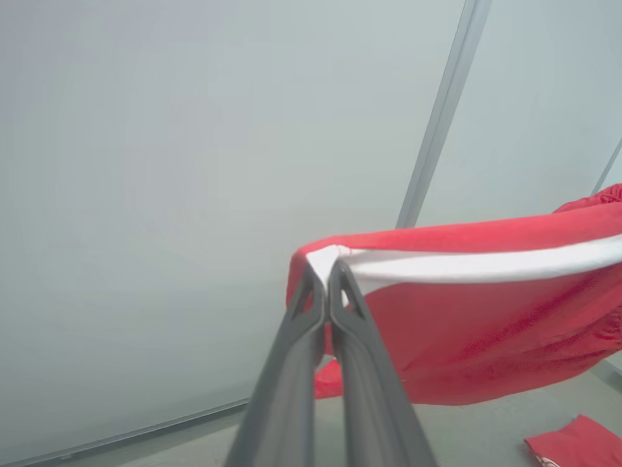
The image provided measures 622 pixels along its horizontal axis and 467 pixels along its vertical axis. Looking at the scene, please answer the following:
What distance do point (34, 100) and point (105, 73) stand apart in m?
0.07

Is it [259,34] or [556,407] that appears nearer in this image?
[259,34]

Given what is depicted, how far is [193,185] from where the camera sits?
0.38 meters

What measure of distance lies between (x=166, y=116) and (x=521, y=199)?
2.394 feet

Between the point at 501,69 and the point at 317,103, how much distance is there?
34.0 centimetres

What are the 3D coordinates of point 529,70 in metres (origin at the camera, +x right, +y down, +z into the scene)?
(0.382, -0.287, 0.530)

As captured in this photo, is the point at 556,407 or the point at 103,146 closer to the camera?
the point at 103,146

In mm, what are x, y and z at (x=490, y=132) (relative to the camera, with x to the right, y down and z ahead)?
(326, -183, 556)

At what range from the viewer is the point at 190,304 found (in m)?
0.44

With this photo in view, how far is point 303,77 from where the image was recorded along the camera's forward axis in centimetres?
37.7

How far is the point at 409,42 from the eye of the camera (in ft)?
1.36

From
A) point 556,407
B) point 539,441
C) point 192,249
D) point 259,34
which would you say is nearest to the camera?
point 259,34

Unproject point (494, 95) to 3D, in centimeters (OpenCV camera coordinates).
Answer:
(31.1, -23.5, 52.1)

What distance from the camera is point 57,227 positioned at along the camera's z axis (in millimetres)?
360

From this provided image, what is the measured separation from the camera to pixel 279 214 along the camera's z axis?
1.456 feet

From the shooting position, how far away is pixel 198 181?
38.0 cm

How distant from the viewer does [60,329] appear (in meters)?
0.39

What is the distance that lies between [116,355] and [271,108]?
1.256 ft

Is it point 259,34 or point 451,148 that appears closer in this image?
point 259,34

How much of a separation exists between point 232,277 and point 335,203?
0.601 ft

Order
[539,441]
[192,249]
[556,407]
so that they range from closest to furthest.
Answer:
[192,249]
[539,441]
[556,407]

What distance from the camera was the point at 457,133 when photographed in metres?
0.52

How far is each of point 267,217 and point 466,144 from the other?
372 millimetres
